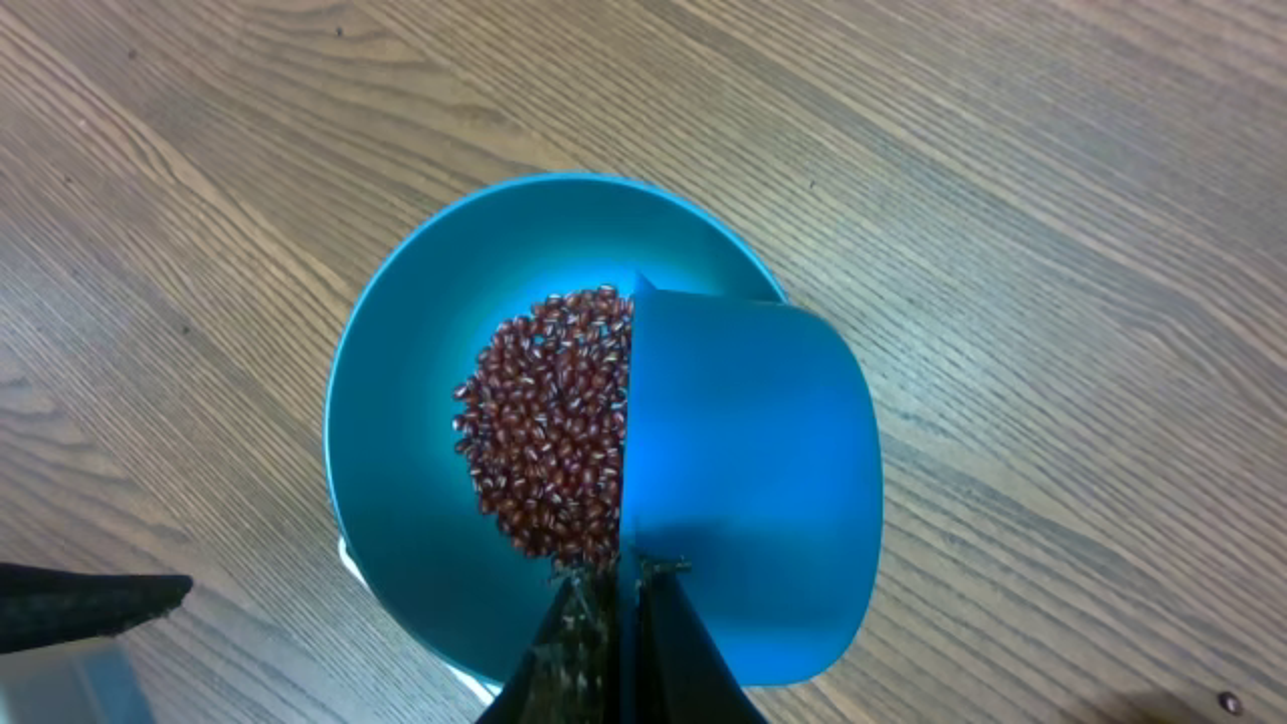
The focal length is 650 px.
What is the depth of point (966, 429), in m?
0.279
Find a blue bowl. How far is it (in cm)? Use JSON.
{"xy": [556, 232], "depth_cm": 23.9}
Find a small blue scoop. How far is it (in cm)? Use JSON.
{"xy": [753, 501], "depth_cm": 10.2}
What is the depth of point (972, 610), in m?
0.275
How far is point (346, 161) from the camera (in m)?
0.343
